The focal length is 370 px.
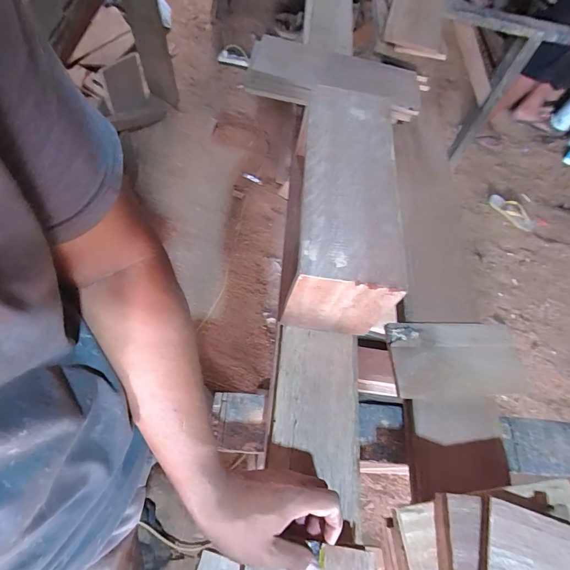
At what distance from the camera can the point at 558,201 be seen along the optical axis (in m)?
1.773

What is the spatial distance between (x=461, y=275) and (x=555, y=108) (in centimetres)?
103.2

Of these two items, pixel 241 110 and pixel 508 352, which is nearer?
pixel 508 352

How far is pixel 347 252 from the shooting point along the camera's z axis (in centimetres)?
43.0

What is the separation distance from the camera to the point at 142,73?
5.083 ft

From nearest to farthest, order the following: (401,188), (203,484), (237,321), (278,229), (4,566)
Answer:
(4,566)
(203,484)
(401,188)
(237,321)
(278,229)

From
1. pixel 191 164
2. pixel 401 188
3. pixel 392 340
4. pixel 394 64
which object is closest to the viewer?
pixel 392 340

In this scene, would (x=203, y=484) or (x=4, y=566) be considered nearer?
(x=4, y=566)

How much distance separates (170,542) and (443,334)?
3.178 ft

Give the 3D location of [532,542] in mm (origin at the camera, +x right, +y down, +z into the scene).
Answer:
(230, 239, 346)

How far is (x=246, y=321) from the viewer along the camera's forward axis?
1.374 meters

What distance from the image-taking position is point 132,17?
136.5 cm

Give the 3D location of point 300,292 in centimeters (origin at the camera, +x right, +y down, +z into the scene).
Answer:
(1.8, 0.9, 44.6)

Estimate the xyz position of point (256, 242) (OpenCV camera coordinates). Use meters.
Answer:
(-0.119, -0.174, 1.536)

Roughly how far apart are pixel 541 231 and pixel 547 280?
0.745 feet

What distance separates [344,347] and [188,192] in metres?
1.318

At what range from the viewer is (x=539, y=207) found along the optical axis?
1665 millimetres

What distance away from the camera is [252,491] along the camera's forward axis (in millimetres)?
358

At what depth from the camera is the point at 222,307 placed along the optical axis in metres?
1.395

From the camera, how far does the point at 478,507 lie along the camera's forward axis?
0.364 meters

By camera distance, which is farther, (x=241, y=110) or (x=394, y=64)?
(x=241, y=110)

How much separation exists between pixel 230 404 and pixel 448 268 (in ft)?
4.462

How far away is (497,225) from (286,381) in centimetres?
151.8
